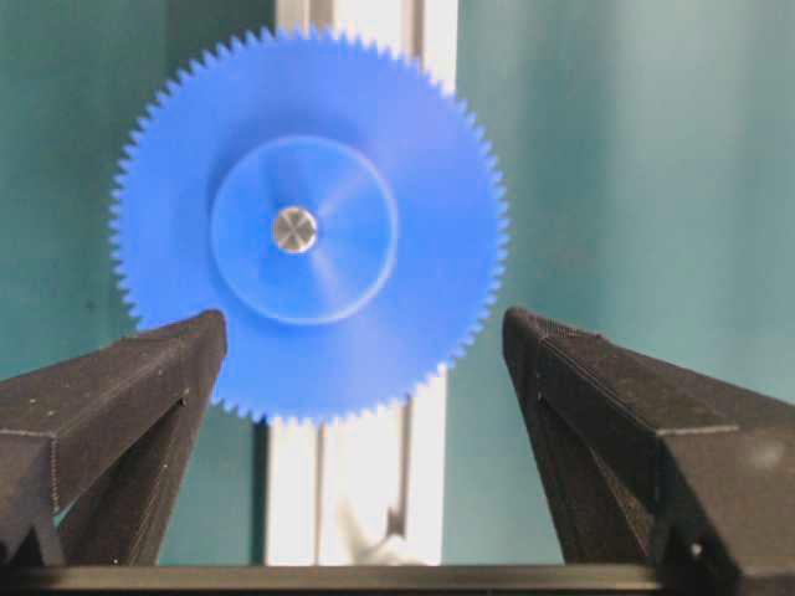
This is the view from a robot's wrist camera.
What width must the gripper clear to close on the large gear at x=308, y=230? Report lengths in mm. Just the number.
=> 116
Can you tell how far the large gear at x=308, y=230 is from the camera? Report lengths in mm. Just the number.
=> 211
